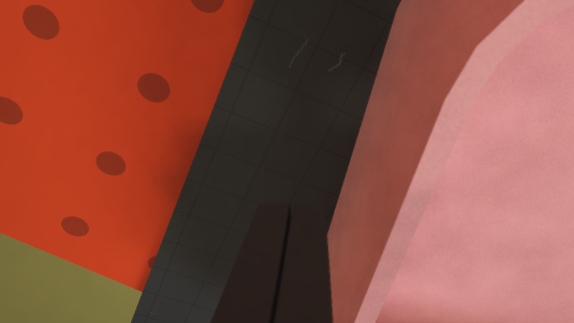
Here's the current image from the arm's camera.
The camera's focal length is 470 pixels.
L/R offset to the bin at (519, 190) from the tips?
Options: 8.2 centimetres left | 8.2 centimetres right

8.2 centimetres right

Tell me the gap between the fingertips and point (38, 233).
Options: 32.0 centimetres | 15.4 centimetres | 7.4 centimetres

15.4 centimetres

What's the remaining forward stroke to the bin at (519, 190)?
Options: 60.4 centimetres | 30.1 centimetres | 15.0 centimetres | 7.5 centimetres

7.5 centimetres

